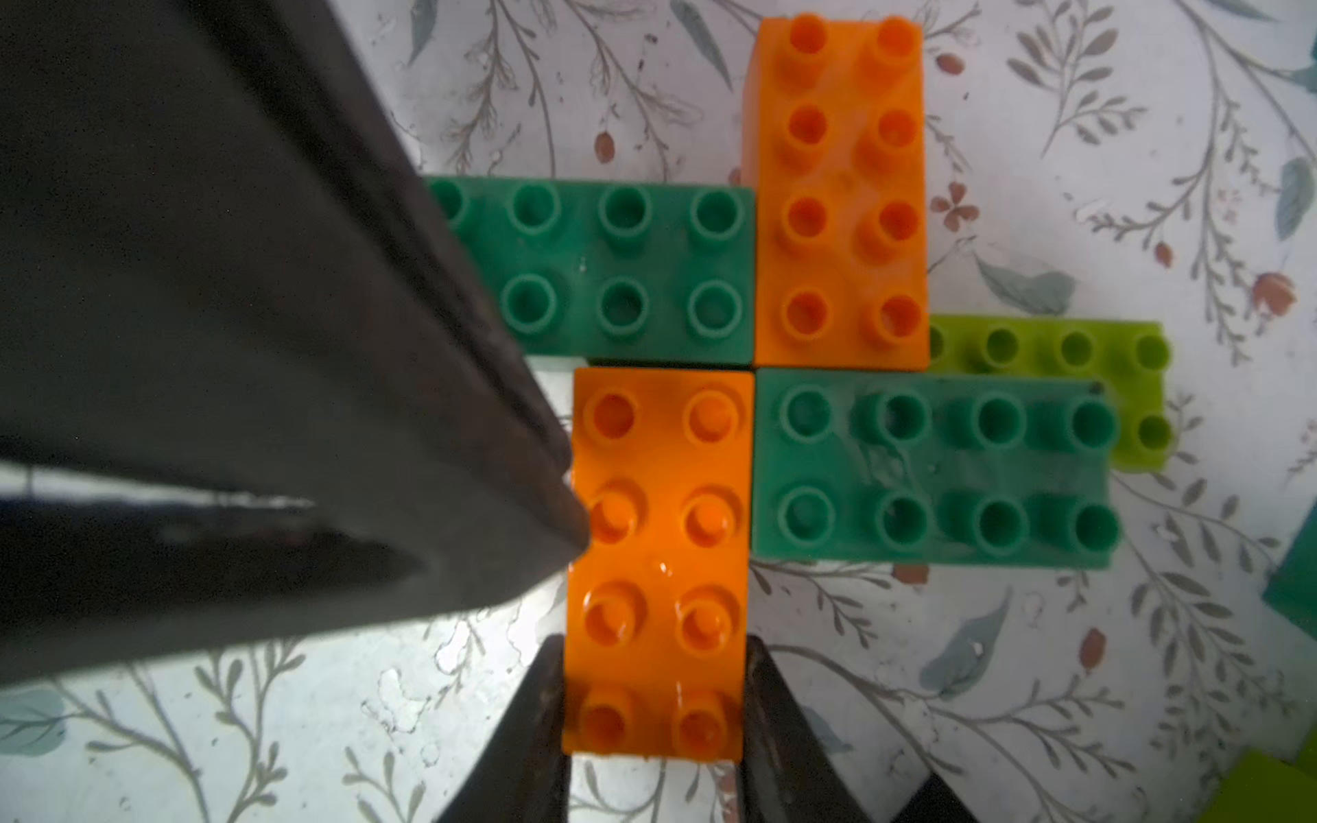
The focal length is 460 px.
Input: A tight bounding box around the dark green brick @ <927, 471> must grow to also include the orange brick @ <660, 498>. Which side edge has to be pushed outward, the right or left one?
Output: left
Input: Knock the dark green brick @ <927, 471> into the orange brick @ <660, 498>: which way does the orange brick @ <660, 498> go on camera, left or right?
Output: left
